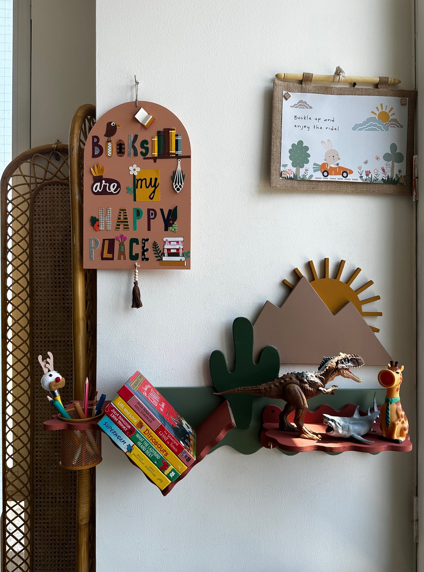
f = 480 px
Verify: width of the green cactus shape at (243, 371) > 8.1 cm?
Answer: yes
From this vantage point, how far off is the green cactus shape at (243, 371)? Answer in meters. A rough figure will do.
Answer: 1.13 m
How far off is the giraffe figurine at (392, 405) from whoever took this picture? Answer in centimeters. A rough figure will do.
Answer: 104 cm
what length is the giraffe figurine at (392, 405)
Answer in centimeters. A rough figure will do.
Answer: 18 cm
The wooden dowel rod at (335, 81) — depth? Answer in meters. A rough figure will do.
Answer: 1.16 m
